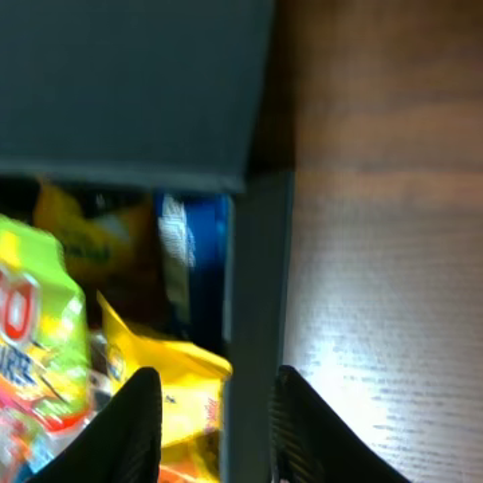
Suppose a fan blew on the dark lid at pixel x=97, y=91 from the side that faces the centre of the picture. Which way would it get pushed, right or left? -> left
Suppose the arm on whichever side of the frame is closer handles the dark lid at pixel x=97, y=91. Is that the left-side arm? -> yes
